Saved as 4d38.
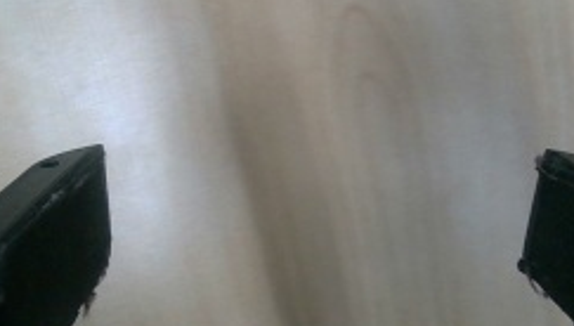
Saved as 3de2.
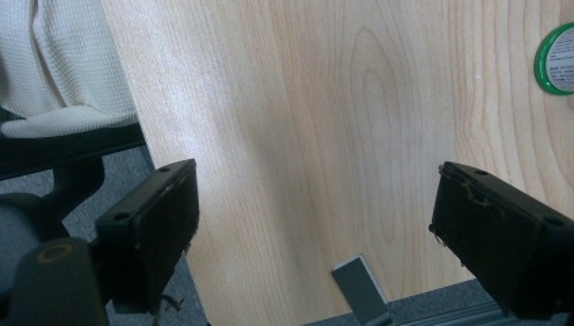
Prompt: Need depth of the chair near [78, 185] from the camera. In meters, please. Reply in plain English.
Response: I'd estimate 0.364 meters.

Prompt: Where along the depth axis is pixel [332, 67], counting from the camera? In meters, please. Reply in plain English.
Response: Looks like 0.158 meters.

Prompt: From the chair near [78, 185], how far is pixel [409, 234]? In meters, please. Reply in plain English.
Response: ~0.381 meters

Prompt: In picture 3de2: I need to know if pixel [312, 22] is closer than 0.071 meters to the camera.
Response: no

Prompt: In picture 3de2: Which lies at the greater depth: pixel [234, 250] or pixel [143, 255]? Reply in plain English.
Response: Pixel [234, 250] is the farther one.

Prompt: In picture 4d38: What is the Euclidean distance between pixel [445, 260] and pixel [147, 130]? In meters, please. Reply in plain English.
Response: 0.108 meters

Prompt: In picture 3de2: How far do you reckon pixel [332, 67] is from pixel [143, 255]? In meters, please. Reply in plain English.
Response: About 0.130 meters.

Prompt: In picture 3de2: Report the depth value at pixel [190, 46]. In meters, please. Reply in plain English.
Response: The depth is 0.149 meters.

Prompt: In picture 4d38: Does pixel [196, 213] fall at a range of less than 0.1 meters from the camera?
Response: no

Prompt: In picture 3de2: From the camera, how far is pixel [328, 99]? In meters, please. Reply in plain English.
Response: Roughly 0.161 meters.

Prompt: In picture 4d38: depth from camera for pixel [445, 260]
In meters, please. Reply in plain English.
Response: Approximately 0.177 meters.

